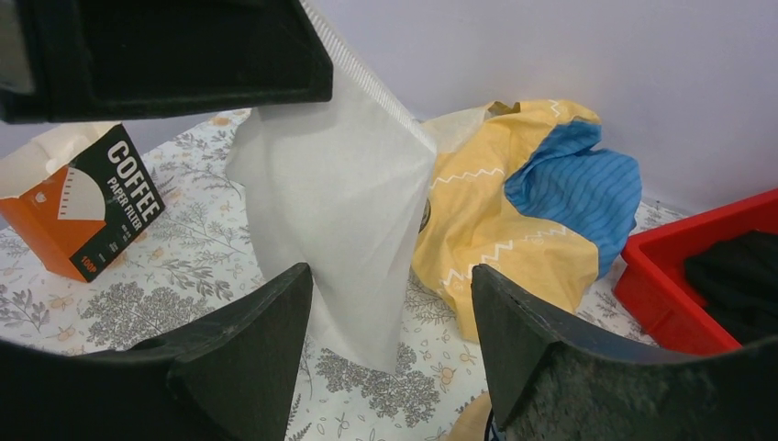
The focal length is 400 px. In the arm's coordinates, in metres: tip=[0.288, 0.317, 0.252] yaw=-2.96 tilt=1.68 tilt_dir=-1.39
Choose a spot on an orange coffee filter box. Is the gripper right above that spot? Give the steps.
Orange coffee filter box: pixel (79, 197)
Going straight down, the gripper lands at: (390, 273)
Error right in the picture ~ -0.322 m
Error up in the picture ~ 0.215 m
Picture right, in the arm's axes = (cos(yaw), sin(yaw)) = (cos(-2.96), sin(-2.96)) = (-0.984, -0.181)
Picture up, in the arm's axes = (-sin(yaw), cos(yaw)) = (0.181, -0.984)
Move = error right * picture right + error up * picture up = -0.322 * (-0.984, -0.181) + 0.215 * (0.181, -0.984) = (0.356, -0.153) m
Goal = tip + move = (0.288, 0.317) + (0.356, -0.153) = (0.644, 0.164) m
Length of the move = sqrt(0.356**2 + (-0.153)**2) = 0.387 m
Lined up (within 0.02 m)? 0.387 >= 0.02, so no
